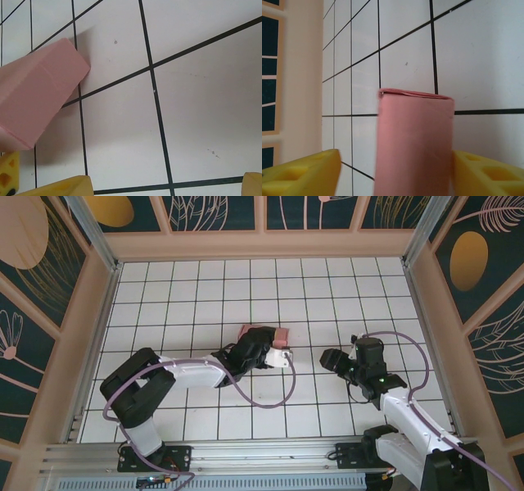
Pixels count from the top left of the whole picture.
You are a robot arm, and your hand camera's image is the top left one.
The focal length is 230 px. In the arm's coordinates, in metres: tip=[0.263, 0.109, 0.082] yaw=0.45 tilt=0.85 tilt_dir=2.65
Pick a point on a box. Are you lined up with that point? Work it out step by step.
Box: at (30, 98)
Going straight down, the gripper lands at: (225, 170)
Gap right in the image ≈ -0.142 m
Gap up in the image ≈ 0.058 m
Image right, in the arm's axes = (cos(yaw), sin(yaw)) = (cos(0.45), sin(0.45)) = (0.900, 0.435)
Image up, in the arm's axes = (-sin(yaw), cos(yaw)) = (-0.435, 0.900)
Move = gap right × image right + gap up × image up = -0.142 × (0.900, 0.435) + 0.058 × (-0.435, 0.900) = (-0.153, -0.010) m
New position = tip + move = (0.263, 0.109) + (-0.153, -0.010) = (0.110, 0.099) m
Length of the move = √((-0.153)² + (-0.010)²) = 0.153 m
Lined up (within 0.02 m)? 0.153 ≥ 0.02, so no
